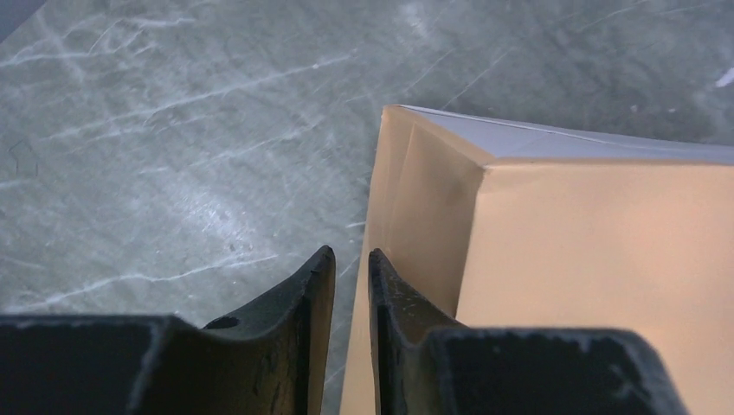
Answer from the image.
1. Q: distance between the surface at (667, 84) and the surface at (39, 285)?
41.8 cm.
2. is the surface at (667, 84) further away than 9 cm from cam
Yes.
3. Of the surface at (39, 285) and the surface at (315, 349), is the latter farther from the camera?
No.
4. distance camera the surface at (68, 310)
24.8 cm.
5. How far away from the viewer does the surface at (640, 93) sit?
22.3 cm.
